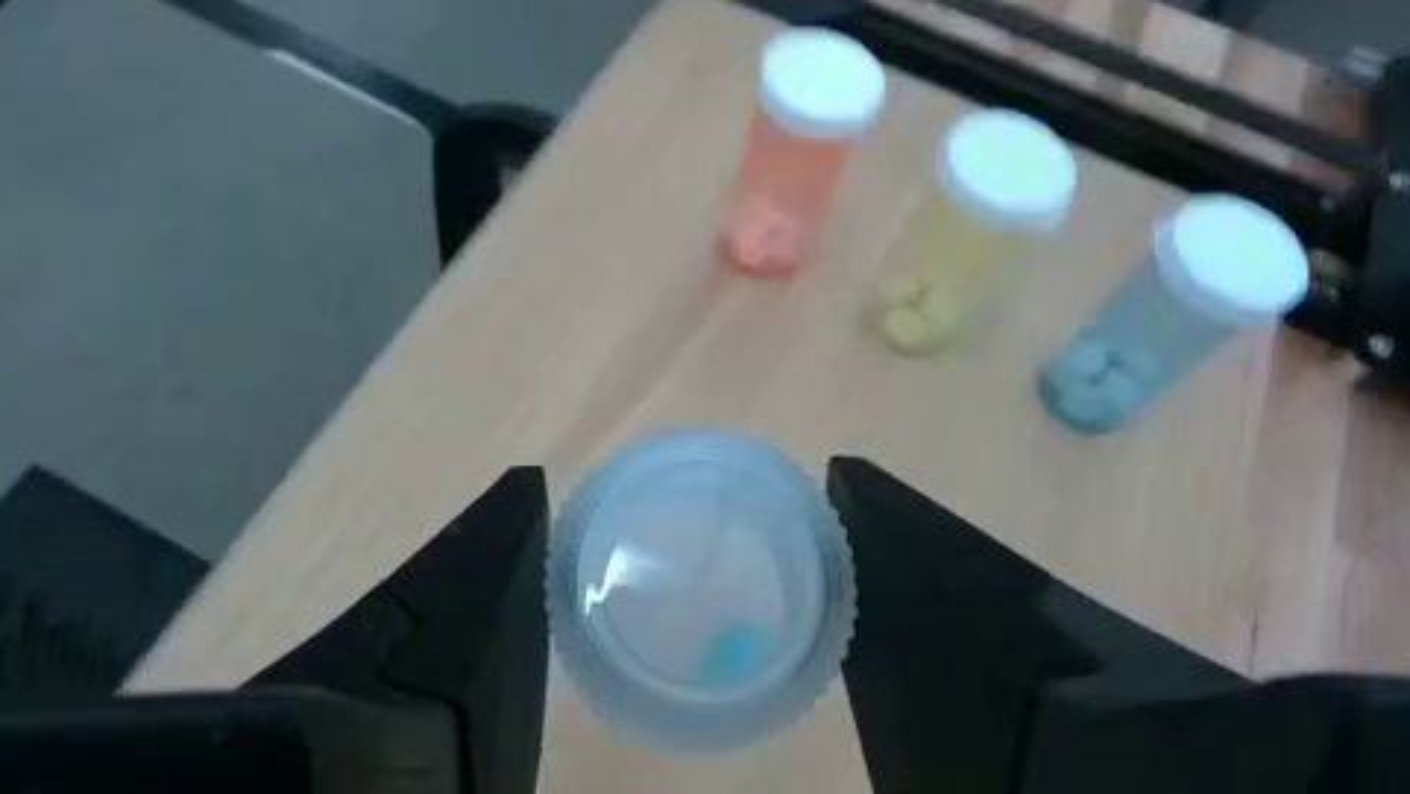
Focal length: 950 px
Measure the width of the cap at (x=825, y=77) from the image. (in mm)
26 millimetres

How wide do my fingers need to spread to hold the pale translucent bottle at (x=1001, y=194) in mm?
25 millimetres

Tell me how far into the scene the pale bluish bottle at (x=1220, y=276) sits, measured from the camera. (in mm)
176 millimetres

